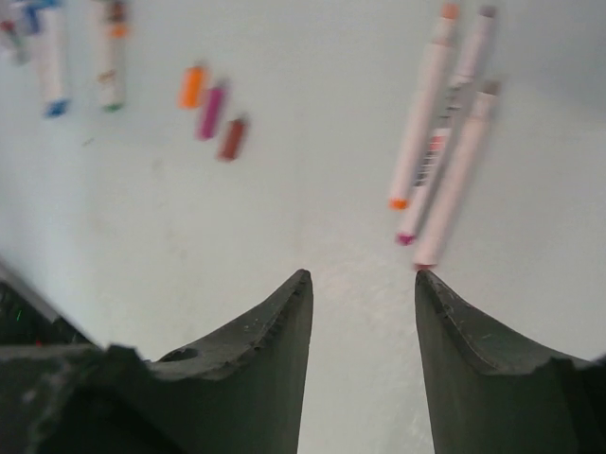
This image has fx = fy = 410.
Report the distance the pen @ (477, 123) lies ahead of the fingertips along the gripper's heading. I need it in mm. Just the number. 98
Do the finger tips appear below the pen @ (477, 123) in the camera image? yes
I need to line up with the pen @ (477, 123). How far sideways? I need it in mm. right by 60
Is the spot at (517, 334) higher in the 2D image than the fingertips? no
